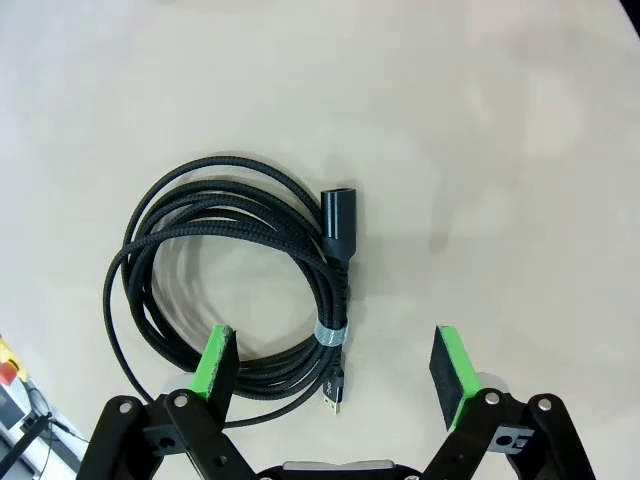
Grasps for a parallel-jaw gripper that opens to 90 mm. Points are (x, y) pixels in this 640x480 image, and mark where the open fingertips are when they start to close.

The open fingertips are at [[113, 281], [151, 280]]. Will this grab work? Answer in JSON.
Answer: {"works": true}

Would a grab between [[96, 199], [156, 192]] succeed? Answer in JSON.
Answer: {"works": false, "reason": "slips"}

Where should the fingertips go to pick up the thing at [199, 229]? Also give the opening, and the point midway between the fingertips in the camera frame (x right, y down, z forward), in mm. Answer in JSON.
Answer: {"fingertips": [[209, 136], [230, 264]], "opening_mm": 67, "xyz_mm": [-50, -22, 175]}

